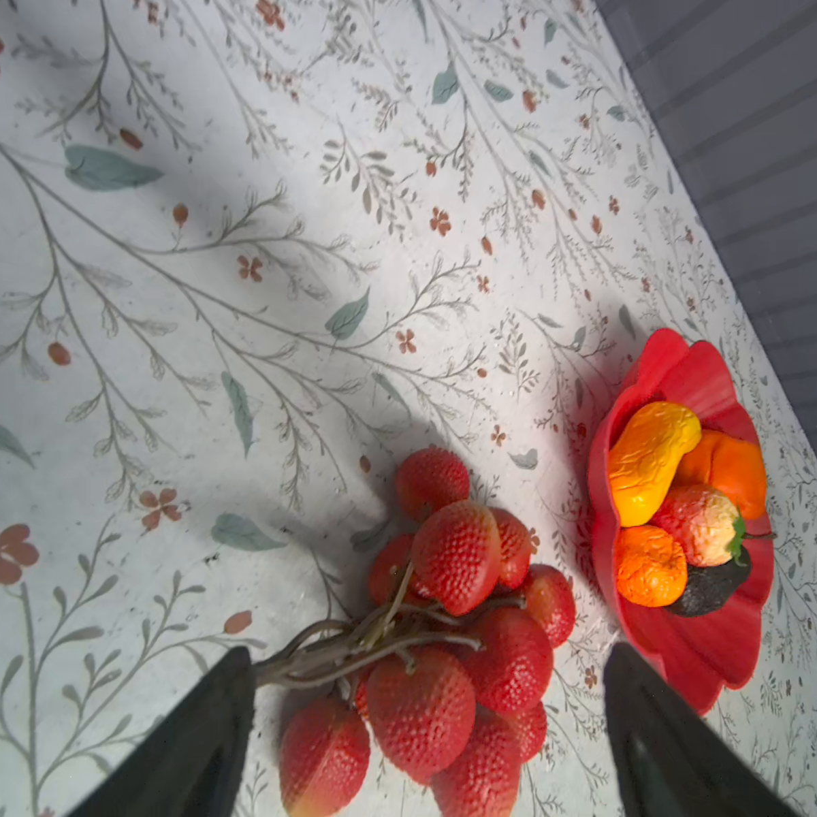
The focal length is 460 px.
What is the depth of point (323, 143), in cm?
24.0
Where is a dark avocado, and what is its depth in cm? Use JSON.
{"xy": [711, 583], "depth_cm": 33.8}
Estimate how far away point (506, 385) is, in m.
0.301
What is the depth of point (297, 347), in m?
0.218
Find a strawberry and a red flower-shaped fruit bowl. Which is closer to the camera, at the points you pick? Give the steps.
Strawberry: at (434, 472), depth ≈ 21.9 cm
Red flower-shaped fruit bowl: at (702, 651), depth ≈ 35.1 cm
Compare the depths: 21.9 < 35.1
Closer to the camera: strawberry
